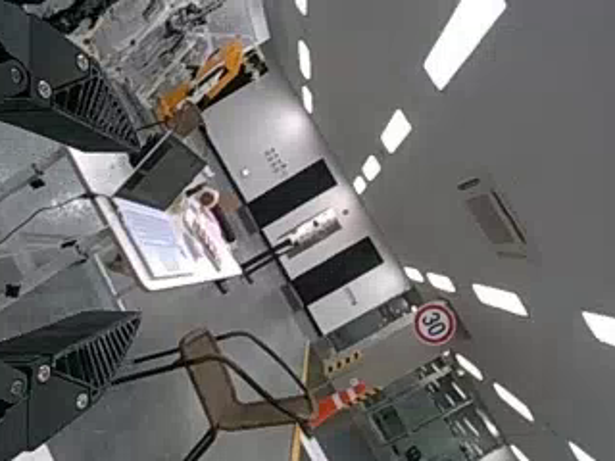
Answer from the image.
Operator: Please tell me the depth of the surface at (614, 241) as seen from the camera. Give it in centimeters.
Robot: about 279 cm
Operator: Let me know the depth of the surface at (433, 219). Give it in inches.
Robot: about 229 in
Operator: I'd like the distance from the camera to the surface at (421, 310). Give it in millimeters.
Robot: about 4644 mm
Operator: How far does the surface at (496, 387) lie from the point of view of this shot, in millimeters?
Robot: about 7323 mm
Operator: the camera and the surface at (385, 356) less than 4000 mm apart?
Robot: no
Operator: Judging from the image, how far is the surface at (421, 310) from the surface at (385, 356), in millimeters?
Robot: about 3398 mm
